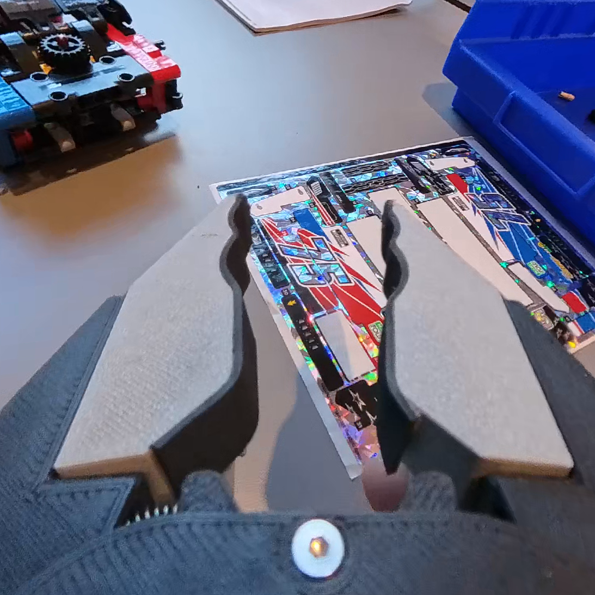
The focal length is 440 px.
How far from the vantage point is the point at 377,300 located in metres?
0.215

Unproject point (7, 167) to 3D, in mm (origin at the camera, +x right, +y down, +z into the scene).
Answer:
(-145, -67, 221)

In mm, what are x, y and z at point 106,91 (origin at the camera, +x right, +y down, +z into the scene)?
(-88, -97, 198)

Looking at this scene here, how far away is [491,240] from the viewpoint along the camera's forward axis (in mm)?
253

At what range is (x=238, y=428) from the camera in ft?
0.249

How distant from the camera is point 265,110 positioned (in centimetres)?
28.6

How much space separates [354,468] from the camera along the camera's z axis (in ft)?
0.567

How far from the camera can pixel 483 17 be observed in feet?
0.908

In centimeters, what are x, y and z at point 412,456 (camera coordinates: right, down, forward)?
(2.0, 2.6, 7.5)

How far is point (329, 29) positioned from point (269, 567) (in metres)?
0.415

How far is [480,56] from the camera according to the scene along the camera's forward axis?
0.908 feet

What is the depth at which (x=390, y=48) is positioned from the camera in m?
0.367

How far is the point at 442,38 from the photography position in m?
0.398

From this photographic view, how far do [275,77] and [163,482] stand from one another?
30.7 cm
